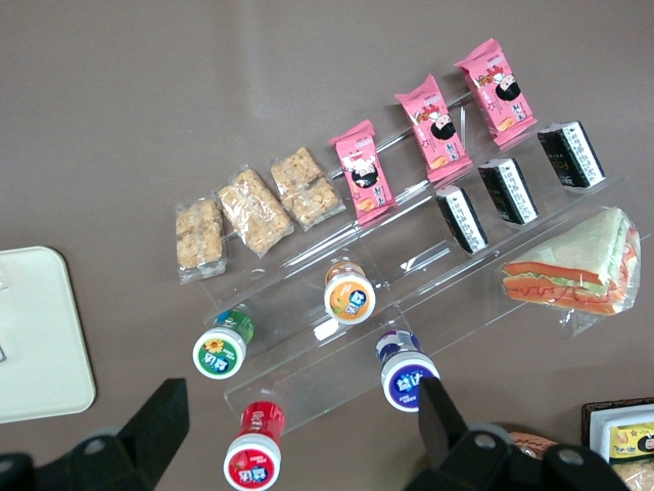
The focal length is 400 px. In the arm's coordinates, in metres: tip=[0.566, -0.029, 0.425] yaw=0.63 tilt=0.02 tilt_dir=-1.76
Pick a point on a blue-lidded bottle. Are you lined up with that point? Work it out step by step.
Blue-lidded bottle: pixel (406, 377)
Going straight down, the gripper lands at: (330, 241)
Error right in the picture ≈ 0.075 m
Error up in the picture ≈ -0.101 m
Picture right, in the arm's axes = (cos(yaw), sin(yaw)) = (cos(0.63), sin(0.63)) = (0.808, 0.589)
Picture up, in the arm's axes = (-sin(yaw), cos(yaw)) = (-0.589, 0.808)
Move = error right × picture right + error up × picture up = 0.075 × (0.808, 0.589) + (-0.101) × (-0.589, 0.808) = (0.120, -0.037) m
Target = tip + move = (0.566, -0.029) + (0.120, -0.037) = (0.686, -0.066) m
Length of the move = √(0.120² + (-0.037)²) = 0.126 m
Lined up (within 0.02 m)? 0.126 ≥ 0.02, so no
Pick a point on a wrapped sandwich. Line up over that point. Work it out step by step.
Wrapped sandwich: pixel (573, 271)
Going straight down, the gripper lands at: (330, 241)
Error right in the picture ≈ 0.229 m
Error up in the picture ≈ -0.004 m
Picture right, in the arm's axes = (cos(yaw), sin(yaw)) = (cos(0.63), sin(0.63)) = (0.808, 0.589)
Picture up, in the arm's axes = (-sin(yaw), cos(yaw)) = (-0.589, 0.808)
Move = error right × picture right + error up × picture up = 0.229 × (0.808, 0.589) + (-0.004) × (-0.589, 0.808) = (0.187, 0.132) m
Target = tip + move = (0.566, -0.029) + (0.187, 0.132) = (0.753, 0.103) m
Length of the move = √(0.187² + 0.132²) = 0.229 m
Lined up to begin with (within 0.02 m)? 0.229 ≥ 0.02, so no
